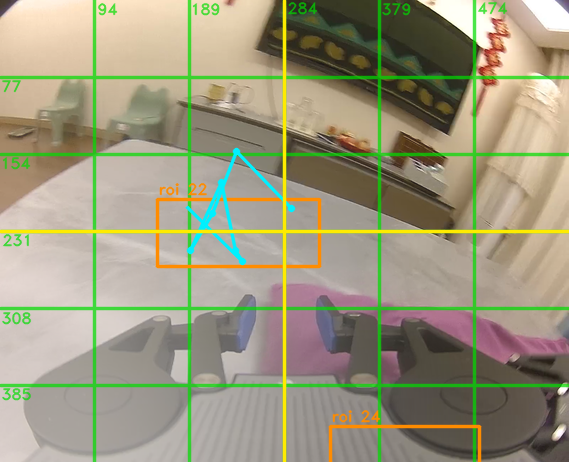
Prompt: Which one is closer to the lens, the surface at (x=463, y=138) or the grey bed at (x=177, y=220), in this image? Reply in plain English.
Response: The grey bed at (x=177, y=220), by the look of it.

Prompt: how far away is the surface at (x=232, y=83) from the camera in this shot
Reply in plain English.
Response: Around 1.410 meters.

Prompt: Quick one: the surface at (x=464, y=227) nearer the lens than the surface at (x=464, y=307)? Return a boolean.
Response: false

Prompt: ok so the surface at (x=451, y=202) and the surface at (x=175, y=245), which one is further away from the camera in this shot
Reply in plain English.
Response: The surface at (x=451, y=202).

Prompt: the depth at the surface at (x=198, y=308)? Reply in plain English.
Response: Roughly 0.208 meters.

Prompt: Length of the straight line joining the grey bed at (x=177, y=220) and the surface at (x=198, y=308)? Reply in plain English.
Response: Roughly 0.135 meters in a straight line.

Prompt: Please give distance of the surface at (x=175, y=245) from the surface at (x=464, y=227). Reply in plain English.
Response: About 2.065 meters, straight-line.

